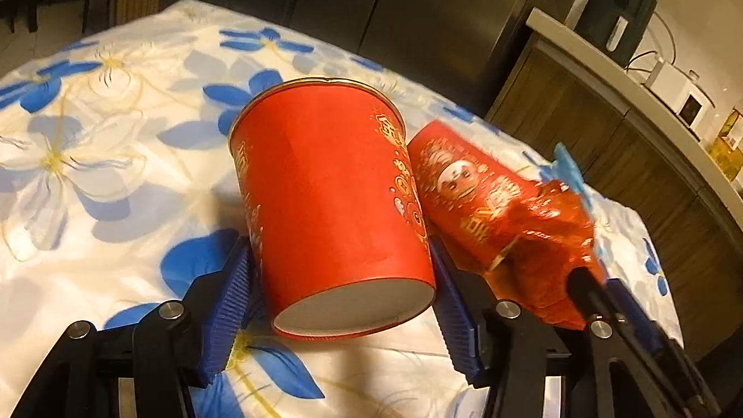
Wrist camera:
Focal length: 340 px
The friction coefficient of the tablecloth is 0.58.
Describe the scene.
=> A black gripper with blue pads is around a red container above a table covered in a white cloth with blue flowers. Another red container and some crumpled shiny red wrapping lie behind it. Wooden cabinets and a counter with appliances are in the background.
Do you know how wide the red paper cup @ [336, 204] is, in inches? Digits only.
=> 2.2
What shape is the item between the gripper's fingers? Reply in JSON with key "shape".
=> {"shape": "tapered cylinder"}
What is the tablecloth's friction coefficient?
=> It is 0.58.
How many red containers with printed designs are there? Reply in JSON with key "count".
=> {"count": 2}
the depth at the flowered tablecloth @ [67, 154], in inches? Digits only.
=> 5.7
